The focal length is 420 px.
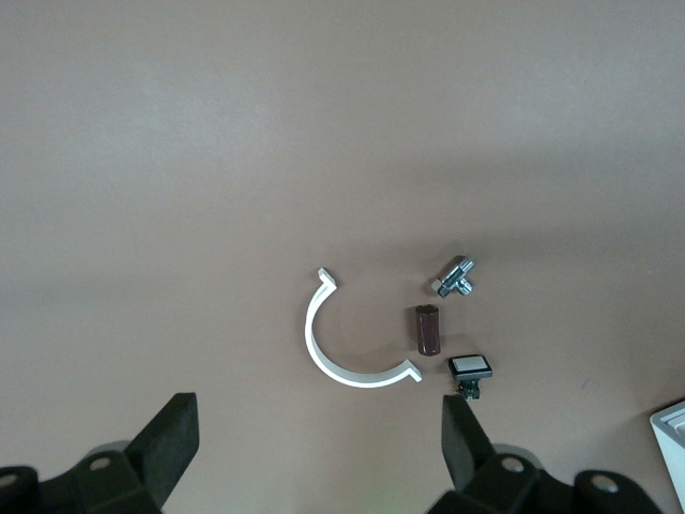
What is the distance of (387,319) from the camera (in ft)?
1.81

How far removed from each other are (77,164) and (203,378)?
0.31m

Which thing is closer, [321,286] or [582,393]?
[321,286]

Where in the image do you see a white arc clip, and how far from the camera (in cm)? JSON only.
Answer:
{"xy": [335, 369], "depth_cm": 55.4}

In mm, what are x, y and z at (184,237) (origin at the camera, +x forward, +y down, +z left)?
(514, -30, 200)

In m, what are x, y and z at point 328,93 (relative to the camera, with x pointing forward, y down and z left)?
(0.472, -0.192, 0.020)

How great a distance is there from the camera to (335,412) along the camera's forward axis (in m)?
0.59

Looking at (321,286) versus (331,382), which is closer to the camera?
(321,286)

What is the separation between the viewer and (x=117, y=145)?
48.1 cm

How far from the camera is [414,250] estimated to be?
526 millimetres

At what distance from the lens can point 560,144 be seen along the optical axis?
1.622 ft

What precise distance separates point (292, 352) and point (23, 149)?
0.41m

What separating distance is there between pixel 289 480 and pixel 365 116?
0.53 m

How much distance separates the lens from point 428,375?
1.888 ft

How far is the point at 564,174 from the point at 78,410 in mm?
721

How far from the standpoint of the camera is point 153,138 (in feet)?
1.58

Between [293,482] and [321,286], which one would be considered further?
[293,482]

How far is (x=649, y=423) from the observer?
60.9 centimetres
